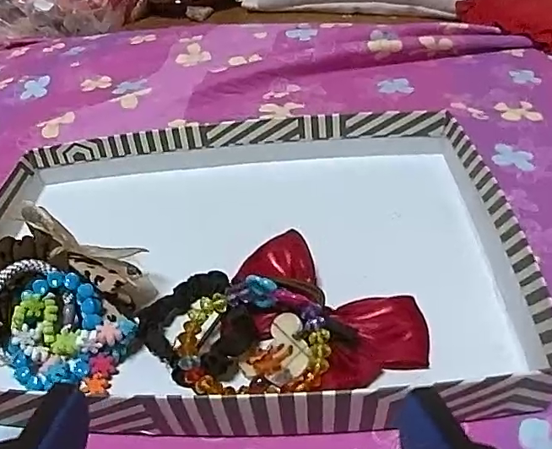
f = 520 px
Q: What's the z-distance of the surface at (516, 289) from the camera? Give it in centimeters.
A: Close to 24.3 centimeters.
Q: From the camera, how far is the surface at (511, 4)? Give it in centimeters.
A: The surface at (511, 4) sits about 62.8 centimeters away.
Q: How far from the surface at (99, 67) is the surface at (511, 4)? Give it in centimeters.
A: Looks like 57.0 centimeters.
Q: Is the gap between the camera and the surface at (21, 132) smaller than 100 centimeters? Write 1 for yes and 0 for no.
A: 1
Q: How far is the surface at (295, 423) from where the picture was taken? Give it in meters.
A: Roughly 0.202 meters.
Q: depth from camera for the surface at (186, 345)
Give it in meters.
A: Looks like 0.234 meters.
